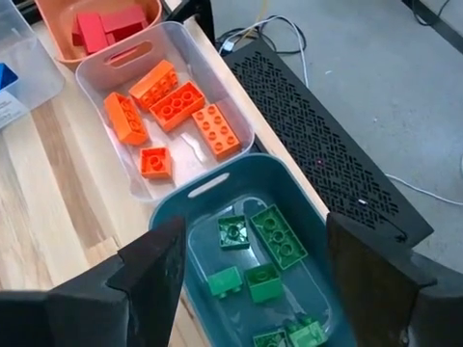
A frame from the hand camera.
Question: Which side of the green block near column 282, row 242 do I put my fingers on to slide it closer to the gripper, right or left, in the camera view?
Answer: right

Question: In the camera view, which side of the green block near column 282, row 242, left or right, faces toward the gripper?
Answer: left

